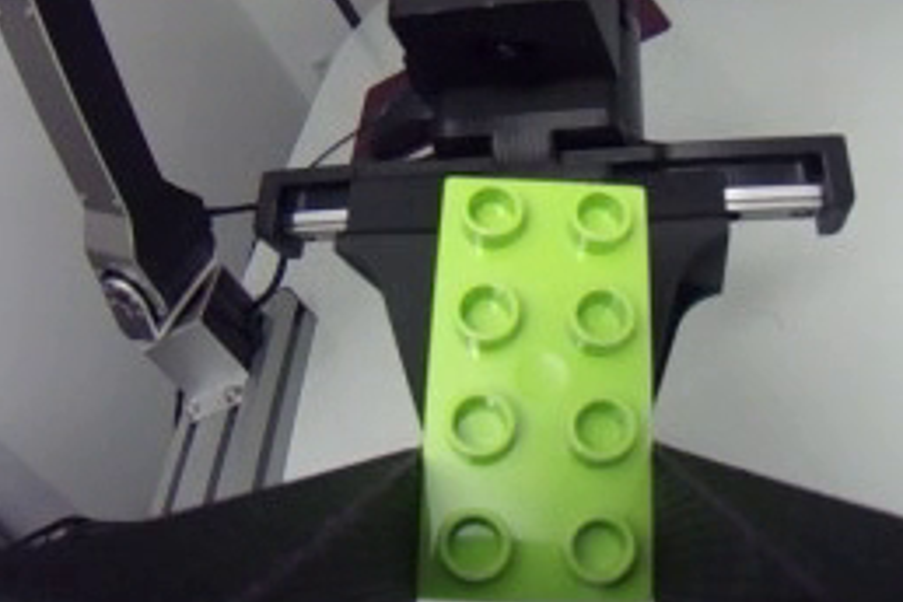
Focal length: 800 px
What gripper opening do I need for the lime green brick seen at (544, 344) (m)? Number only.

0.032

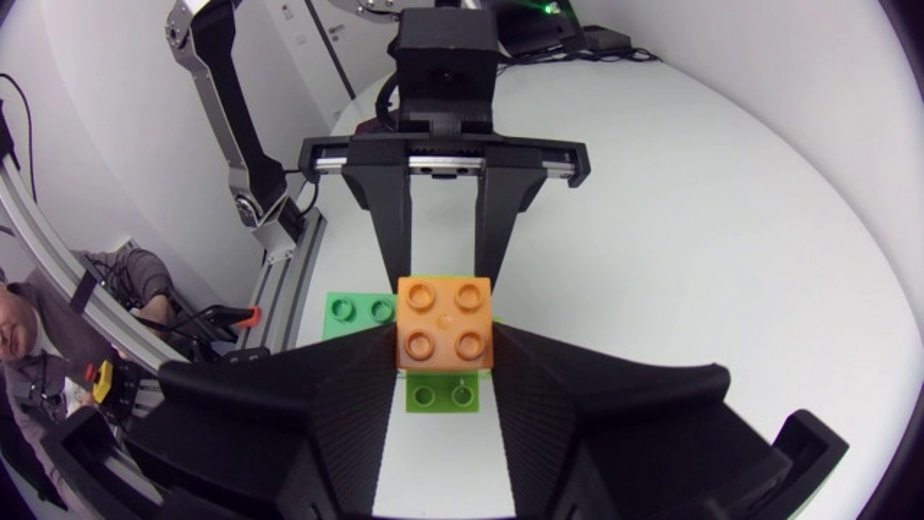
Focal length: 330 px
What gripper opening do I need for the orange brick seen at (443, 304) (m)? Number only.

0.032

